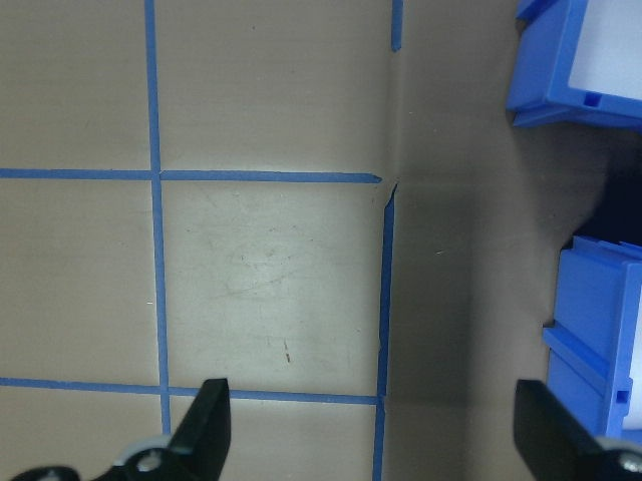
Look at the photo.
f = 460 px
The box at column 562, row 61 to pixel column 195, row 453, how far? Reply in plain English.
In the real scene, the box at column 562, row 61 and pixel column 195, row 453 are separated by 13.2 inches, point to point.
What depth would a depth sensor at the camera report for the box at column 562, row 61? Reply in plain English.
The box at column 562, row 61 lies at roughly 12.6 inches from the camera.
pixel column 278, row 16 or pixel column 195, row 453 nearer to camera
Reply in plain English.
Weighing pixel column 278, row 16 against pixel column 195, row 453 for camera distance, the nearer is pixel column 195, row 453.
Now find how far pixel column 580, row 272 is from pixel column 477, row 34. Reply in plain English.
The vector from pixel column 477, row 34 to pixel column 580, row 272 has a length of 9.4 inches.
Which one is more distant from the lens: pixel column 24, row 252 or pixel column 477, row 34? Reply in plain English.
Ranking pixel column 24, row 252 and pixel column 477, row 34 by depth, the farther comes out as pixel column 24, row 252.
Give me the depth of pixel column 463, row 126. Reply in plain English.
Along the camera's viewing axis, pixel column 463, row 126 is 17.6 inches out.
